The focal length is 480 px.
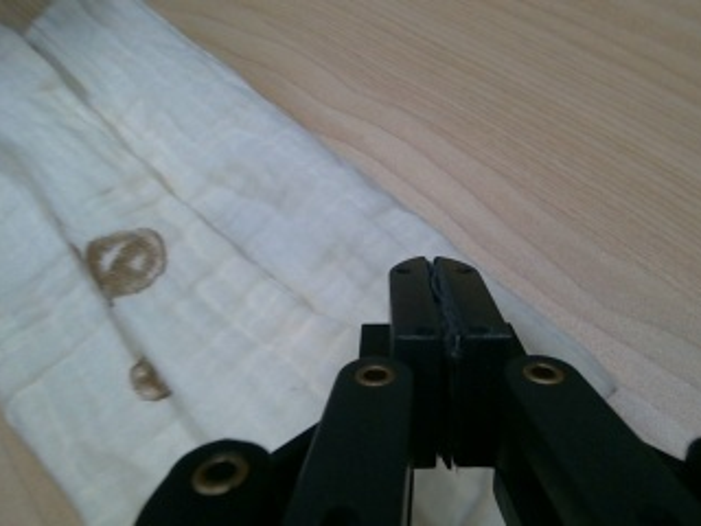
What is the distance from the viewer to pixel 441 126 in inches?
7.34

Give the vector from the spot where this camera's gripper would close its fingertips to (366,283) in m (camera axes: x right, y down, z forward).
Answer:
(-0.012, 0.000, 0.044)

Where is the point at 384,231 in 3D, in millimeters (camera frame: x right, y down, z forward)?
(12, -11, 166)

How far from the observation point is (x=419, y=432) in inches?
2.97

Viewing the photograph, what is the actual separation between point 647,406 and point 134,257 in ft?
0.575

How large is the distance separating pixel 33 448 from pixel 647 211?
0.685 feet

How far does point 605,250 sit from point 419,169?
7.1 cm

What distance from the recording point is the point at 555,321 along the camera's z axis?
14.1 cm

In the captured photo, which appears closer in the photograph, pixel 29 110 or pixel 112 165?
pixel 112 165

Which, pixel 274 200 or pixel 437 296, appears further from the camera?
pixel 274 200

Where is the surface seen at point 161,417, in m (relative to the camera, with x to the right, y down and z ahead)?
(-0.057, 0.047, 0.149)

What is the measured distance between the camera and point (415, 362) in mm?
75

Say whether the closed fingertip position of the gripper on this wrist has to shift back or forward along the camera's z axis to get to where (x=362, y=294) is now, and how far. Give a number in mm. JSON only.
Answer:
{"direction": "forward", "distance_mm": 41}

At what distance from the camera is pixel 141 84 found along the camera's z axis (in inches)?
8.87

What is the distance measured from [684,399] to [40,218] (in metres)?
0.234

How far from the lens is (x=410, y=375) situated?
0.068 meters

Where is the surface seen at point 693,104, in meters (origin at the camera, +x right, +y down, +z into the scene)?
(0.131, -0.061, 0.170)

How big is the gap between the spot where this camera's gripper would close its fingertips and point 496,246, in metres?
0.056

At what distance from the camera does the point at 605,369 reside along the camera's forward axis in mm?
131

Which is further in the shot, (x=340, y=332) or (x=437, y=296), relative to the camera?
(x=340, y=332)

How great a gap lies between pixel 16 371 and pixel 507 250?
6.60 inches

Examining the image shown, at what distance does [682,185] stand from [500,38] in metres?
0.101

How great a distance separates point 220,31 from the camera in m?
0.243

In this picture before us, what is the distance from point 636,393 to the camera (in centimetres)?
12.6

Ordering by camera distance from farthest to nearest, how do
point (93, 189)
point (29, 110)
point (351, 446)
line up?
point (29, 110)
point (93, 189)
point (351, 446)

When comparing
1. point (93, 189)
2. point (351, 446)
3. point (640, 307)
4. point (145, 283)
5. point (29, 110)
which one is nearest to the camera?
point (351, 446)

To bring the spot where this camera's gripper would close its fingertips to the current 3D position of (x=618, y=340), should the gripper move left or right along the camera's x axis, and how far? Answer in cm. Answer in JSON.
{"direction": "right", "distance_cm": 6.1}
